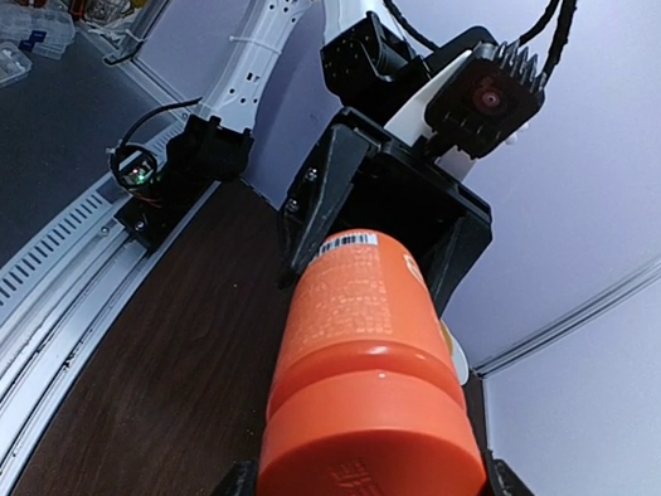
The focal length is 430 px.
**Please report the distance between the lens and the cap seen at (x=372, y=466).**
Approx. 7.4 centimetres

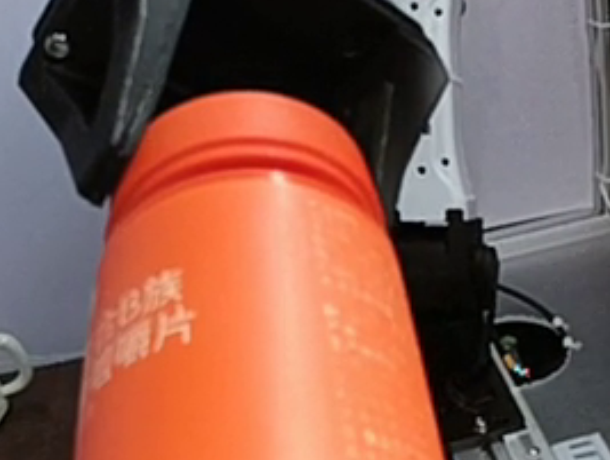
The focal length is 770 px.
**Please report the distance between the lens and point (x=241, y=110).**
Approx. 12.4 centimetres

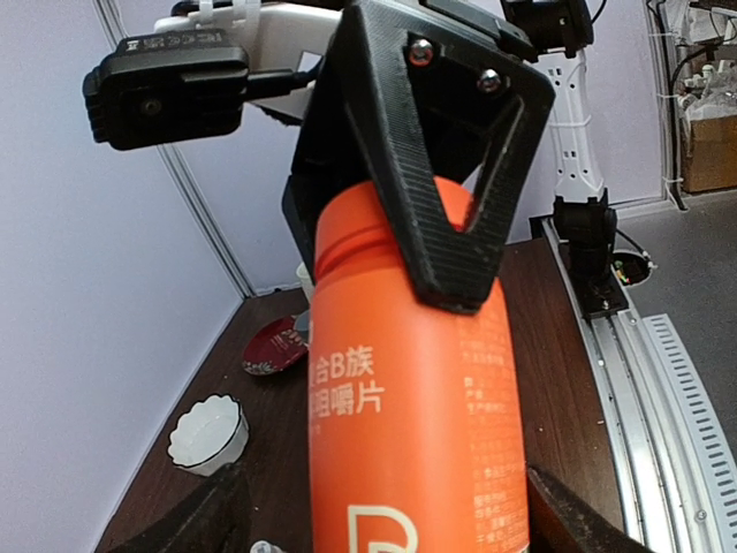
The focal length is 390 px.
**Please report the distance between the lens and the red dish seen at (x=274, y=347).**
Approx. 69.1 centimetres

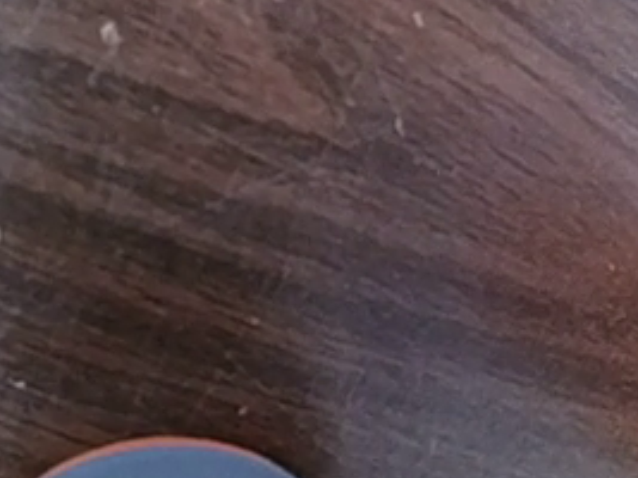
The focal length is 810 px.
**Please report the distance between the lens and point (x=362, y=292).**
Approx. 10.2 centimetres

